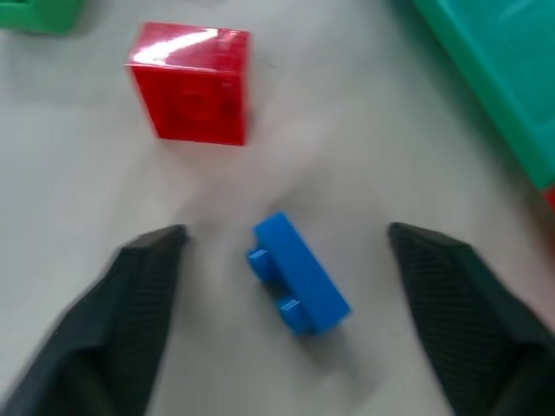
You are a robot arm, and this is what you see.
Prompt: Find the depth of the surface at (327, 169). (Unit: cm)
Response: 11.3 cm.

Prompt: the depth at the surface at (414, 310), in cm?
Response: 8.2 cm.

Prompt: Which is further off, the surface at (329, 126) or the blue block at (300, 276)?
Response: The surface at (329, 126).

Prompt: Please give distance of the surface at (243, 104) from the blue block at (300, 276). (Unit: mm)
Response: 52 mm.

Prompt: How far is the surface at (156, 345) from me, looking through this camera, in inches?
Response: 2.9 in.

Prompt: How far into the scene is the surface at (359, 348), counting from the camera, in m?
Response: 0.093 m.

